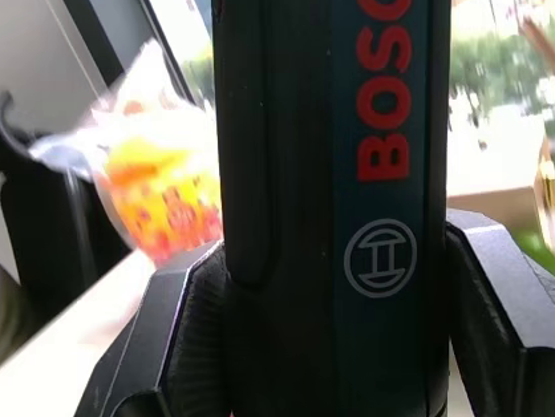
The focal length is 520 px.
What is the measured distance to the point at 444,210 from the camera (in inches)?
2.97

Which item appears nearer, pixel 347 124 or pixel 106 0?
pixel 347 124

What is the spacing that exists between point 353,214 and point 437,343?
2.7 centimetres

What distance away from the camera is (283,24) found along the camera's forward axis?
2.53 inches

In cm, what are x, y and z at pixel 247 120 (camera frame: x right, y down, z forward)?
(-0.4, -1.2, 7.0)

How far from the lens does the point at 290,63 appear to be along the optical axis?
0.065m

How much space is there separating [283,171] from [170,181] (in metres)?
0.538

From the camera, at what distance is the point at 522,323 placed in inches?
2.40

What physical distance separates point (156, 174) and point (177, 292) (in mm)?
529

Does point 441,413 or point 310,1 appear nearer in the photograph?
point 310,1

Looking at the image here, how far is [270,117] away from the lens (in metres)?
0.068

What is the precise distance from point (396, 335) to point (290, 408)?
1.9 cm

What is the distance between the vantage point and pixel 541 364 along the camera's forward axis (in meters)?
0.059

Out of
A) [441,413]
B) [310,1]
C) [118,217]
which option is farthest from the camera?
[118,217]

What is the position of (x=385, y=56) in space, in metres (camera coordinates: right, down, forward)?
(0.014, -0.019, 0.065)

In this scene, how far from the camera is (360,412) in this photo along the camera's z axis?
76 millimetres

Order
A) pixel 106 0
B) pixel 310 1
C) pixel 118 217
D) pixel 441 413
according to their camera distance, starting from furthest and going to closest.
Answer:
pixel 106 0, pixel 118 217, pixel 441 413, pixel 310 1

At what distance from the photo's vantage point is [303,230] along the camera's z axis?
0.069m

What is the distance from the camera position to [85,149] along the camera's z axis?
1.986 feet

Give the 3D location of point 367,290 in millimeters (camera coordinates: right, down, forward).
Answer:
(12, 11, 71)

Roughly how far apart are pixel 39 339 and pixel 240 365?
2.413 ft

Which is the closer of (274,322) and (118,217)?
(274,322)

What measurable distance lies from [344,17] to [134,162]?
550 millimetres
